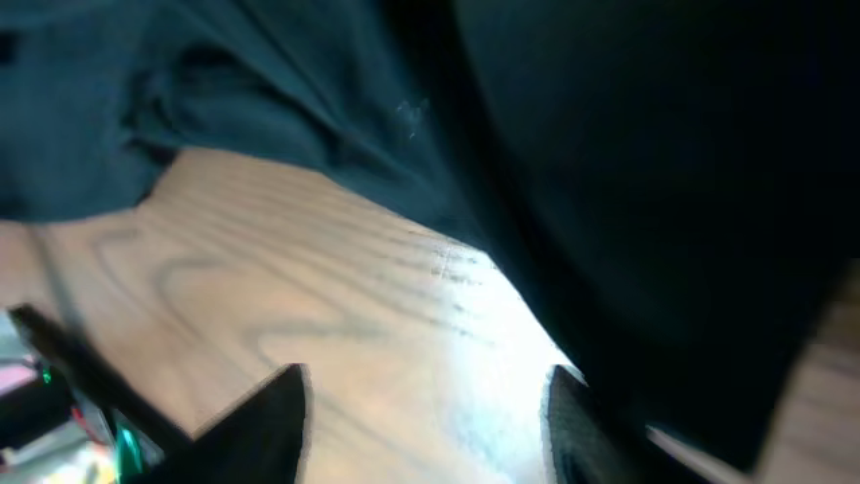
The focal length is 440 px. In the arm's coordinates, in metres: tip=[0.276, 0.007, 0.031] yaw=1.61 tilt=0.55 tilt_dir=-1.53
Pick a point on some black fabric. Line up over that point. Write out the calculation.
Black fabric: at (608, 136)
Where the gripper would land: (509, 299)
Error right in the image ≈ 0.021 m
Error up in the image ≈ 0.052 m
Image right, in the arm's axes = (cos(yaw), sin(yaw)) = (cos(1.61), sin(1.61)) = (-0.039, 0.999)
Image up, in the arm's axes = (-sin(yaw), cos(yaw)) = (-0.999, -0.039)
Move = error right · image right + error up · image up = 0.021 · (-0.039, 0.999) + 0.052 · (-0.999, -0.039) = (-0.053, 0.019) m
Goal = tip + move = (0.276, 0.007) + (-0.053, 0.019) = (0.223, 0.026) m
Distance to move = √((-0.053)² + 0.019²) = 0.056 m
Lined up already (within 0.02 m)? 0.056 ≥ 0.02, so no
